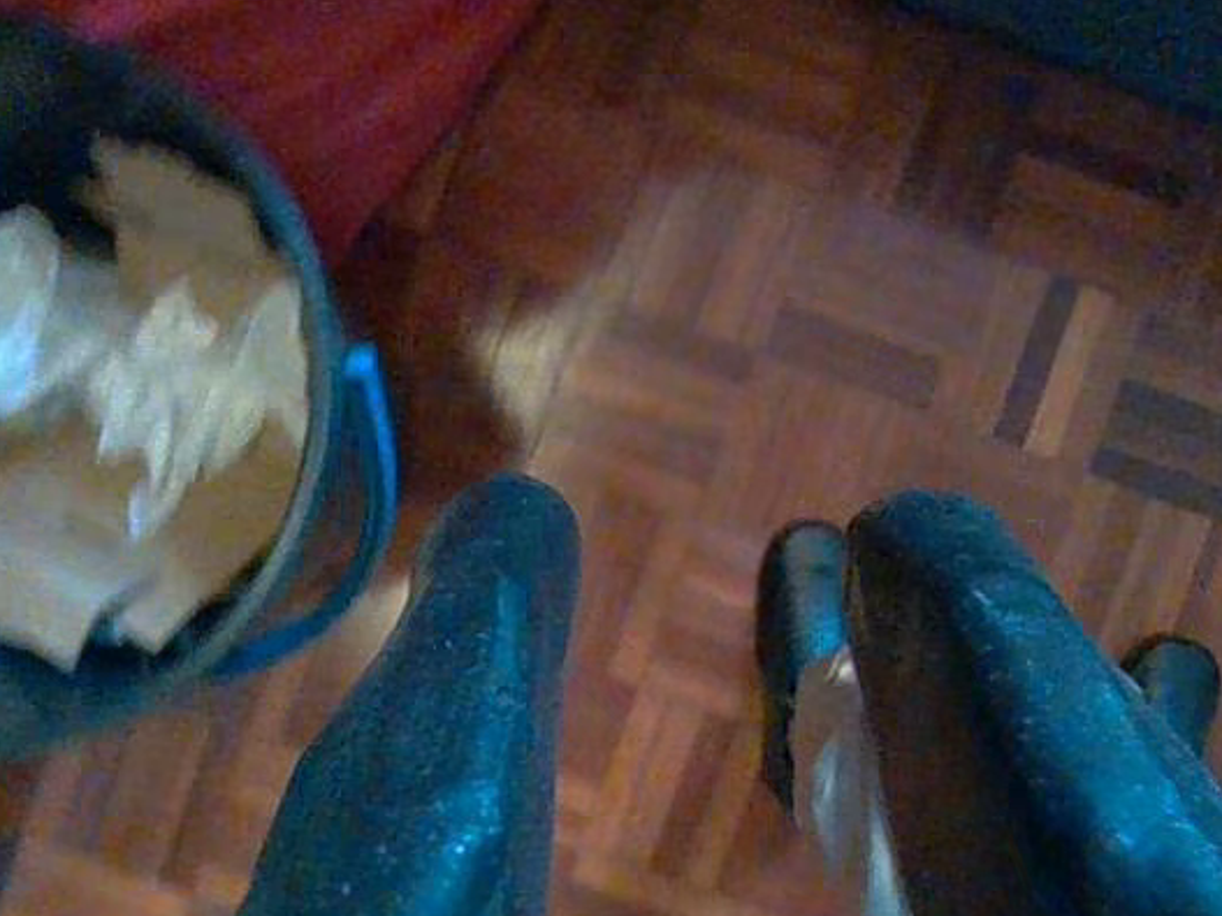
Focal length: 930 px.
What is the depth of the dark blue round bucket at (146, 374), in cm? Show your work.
Real size ≈ 29.0 cm
Endpoints: (146, 68), (146, 708)
Apparent size = 708 − 68 = 640 px
Distance = focal length × real size / apparent size = 930 × 29.0 / 640 = 42.1 cm
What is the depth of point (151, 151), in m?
0.472
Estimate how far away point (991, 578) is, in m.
0.075
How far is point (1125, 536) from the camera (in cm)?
65.9
